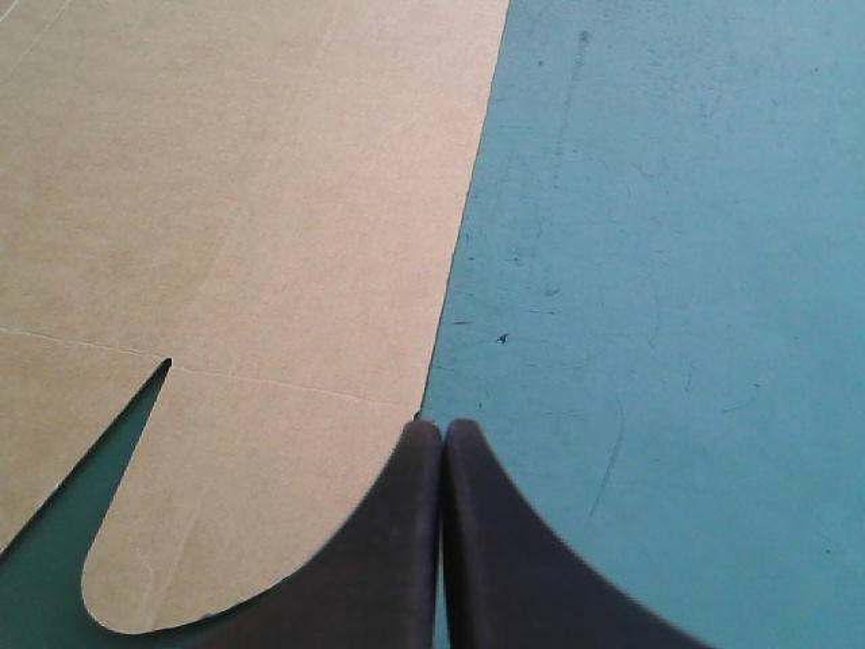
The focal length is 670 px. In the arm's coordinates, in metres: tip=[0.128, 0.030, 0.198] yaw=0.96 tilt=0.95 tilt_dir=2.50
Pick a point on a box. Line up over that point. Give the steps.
Box: at (229, 215)
Where the gripper would land: (414, 593)
Gap right in the picture ≈ -0.089 m
Gap up in the picture ≈ 0.157 m
Picture right, in the arm's axes = (cos(yaw), sin(yaw)) = (cos(0.96), sin(0.96)) = (0.574, 0.819)
Picture up, in the arm's axes = (-sin(yaw), cos(yaw)) = (-0.819, 0.574)
Move = gap right × picture right + gap up × picture up = -0.089 × (0.574, 0.819) + 0.157 × (-0.819, 0.574) = (-0.180, 0.017) m
Goal = tip + move = (0.128, 0.030) + (-0.180, 0.017) = (-0.052, 0.047) m
Length of the move = √((-0.180)² + 0.017²) = 0.181 m
Already lined up (within 0.02 m)? 0.181 ≥ 0.02, so no
